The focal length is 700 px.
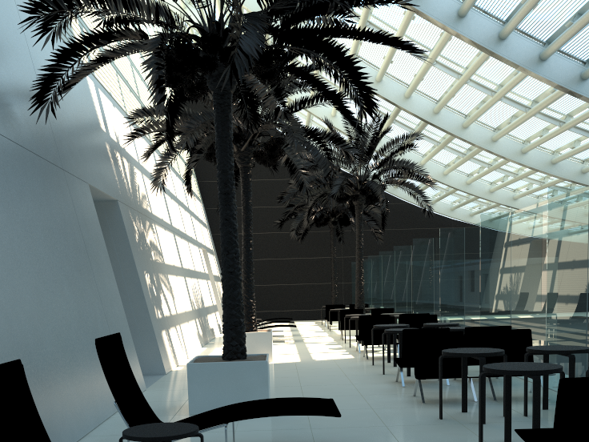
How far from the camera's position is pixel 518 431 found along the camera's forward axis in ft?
17.3

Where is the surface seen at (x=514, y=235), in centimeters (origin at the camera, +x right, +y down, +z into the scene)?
(351, 24, 1136)

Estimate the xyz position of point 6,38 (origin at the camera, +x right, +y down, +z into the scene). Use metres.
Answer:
(-3.45, -2.13, 9.02)

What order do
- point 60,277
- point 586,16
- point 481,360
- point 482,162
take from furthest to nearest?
point 482,162 → point 586,16 → point 60,277 → point 481,360

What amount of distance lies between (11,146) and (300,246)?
26236 mm

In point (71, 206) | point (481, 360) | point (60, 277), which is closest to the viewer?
point (481, 360)

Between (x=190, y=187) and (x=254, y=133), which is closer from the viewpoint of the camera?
(x=254, y=133)

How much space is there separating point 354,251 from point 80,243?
25079 millimetres

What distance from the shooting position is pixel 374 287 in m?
25.5

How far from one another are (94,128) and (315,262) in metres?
21.8

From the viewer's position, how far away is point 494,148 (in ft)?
70.7

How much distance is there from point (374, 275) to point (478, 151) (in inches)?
221

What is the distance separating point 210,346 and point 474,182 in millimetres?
13389

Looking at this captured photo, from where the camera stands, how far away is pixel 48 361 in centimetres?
687

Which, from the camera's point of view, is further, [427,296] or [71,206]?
[427,296]

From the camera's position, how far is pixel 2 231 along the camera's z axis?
678 centimetres

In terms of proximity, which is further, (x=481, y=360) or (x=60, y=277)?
(x=60, y=277)

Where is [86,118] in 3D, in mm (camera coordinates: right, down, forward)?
(-3502, -1675, 12366)

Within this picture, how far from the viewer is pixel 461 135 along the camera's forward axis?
21564 millimetres

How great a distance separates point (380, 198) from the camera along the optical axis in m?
20.6

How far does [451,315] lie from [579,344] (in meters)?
5.69

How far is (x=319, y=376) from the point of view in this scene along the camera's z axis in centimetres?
1177

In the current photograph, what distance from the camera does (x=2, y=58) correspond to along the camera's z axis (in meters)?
8.63
